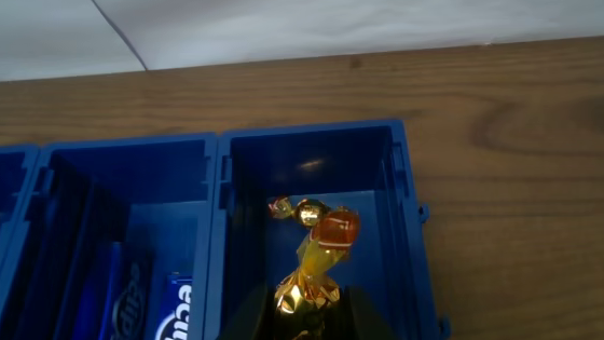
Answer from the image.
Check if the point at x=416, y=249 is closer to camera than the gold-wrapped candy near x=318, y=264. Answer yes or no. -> no
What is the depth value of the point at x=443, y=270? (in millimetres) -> about 230 mm
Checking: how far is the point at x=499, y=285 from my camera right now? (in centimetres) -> about 22.2 cm
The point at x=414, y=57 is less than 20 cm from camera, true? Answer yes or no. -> no
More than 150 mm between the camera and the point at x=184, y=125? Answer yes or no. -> yes
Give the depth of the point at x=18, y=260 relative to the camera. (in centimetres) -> about 17.1 cm
